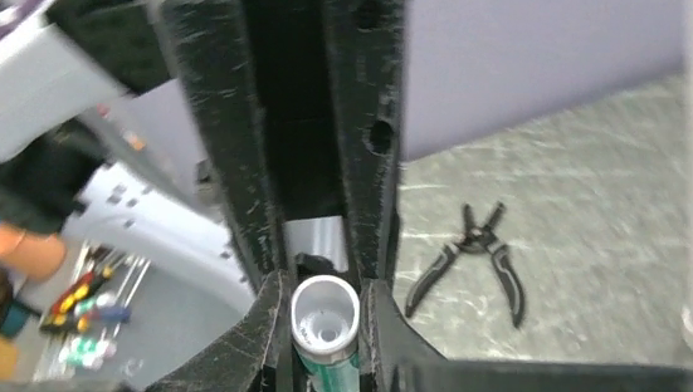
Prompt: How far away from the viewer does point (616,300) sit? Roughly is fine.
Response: That's 52 cm.

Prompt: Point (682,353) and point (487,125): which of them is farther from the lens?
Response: Point (487,125), it's more distant.

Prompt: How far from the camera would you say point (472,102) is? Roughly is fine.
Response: Depth: 73 cm.

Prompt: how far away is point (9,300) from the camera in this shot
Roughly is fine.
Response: 140 cm.

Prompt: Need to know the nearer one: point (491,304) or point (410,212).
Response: Point (491,304) sits closer.

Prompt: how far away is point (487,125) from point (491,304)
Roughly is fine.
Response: They're about 27 cm apart.

